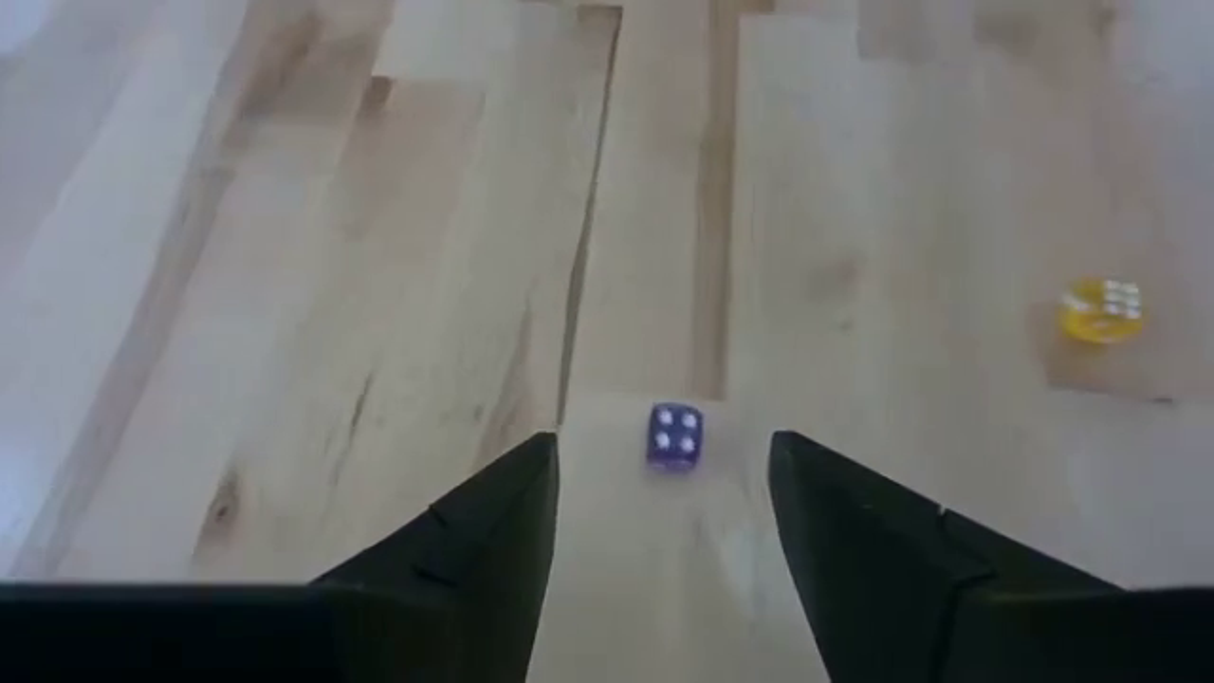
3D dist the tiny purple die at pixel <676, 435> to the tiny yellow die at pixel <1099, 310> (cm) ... 12.2
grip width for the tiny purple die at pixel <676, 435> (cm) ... 1.4
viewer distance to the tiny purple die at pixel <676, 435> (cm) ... 15.9
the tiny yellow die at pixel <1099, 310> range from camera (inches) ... 6.5
